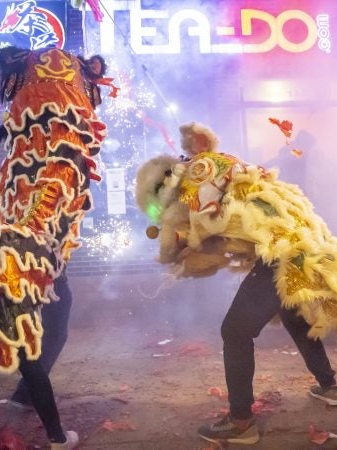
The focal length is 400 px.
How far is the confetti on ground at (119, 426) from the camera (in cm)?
279.7
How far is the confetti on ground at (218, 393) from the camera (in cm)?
340.2
